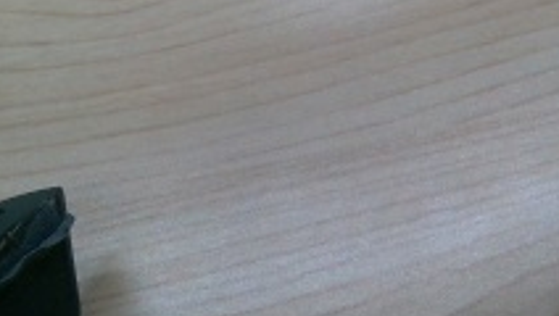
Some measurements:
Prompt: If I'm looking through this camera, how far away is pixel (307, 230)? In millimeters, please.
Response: 106 millimeters

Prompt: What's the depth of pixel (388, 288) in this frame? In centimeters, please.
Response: 10.0 centimeters

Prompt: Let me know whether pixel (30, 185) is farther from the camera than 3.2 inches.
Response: Yes

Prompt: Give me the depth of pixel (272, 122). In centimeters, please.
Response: 11.7 centimeters

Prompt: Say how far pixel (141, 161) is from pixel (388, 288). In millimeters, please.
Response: 54 millimeters

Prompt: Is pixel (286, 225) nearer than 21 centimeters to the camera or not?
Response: Yes

